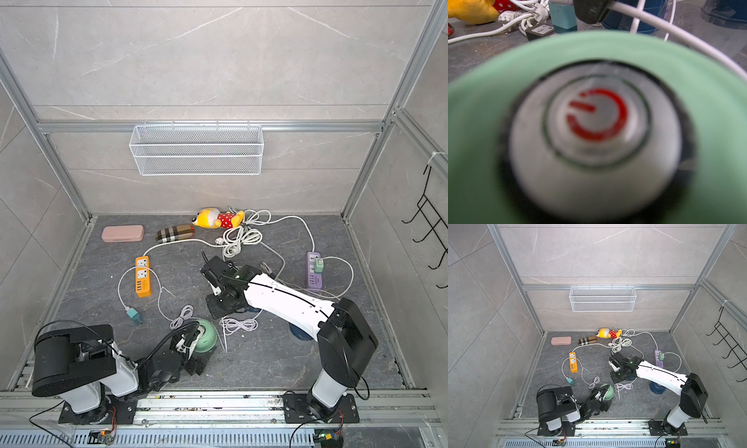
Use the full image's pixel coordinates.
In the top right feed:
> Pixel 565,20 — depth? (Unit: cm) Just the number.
21.0
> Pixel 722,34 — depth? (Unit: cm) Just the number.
18.8
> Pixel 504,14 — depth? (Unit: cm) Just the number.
29.8
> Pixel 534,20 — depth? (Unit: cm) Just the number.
30.1
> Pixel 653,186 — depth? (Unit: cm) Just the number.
9.7
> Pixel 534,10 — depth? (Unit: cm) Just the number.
28.4
